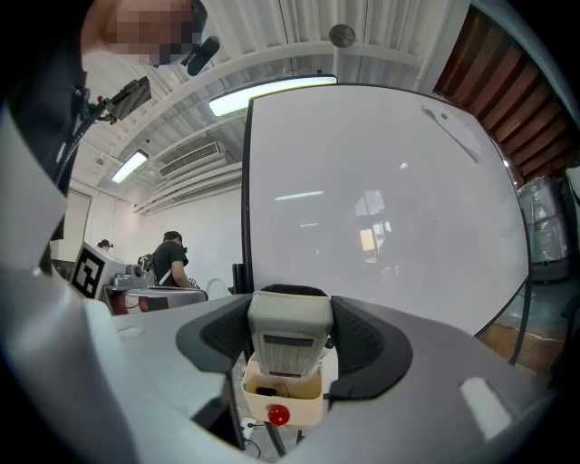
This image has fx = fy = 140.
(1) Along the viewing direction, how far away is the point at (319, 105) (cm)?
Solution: 31.7 centimeters.
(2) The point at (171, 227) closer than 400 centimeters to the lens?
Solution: Yes.
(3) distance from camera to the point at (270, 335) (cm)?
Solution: 7.6 centimeters.
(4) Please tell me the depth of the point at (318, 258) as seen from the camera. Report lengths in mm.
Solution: 241 millimeters.
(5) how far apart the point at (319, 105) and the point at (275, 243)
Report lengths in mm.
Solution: 414 millimeters.
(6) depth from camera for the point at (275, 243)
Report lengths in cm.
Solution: 25.7 centimeters.
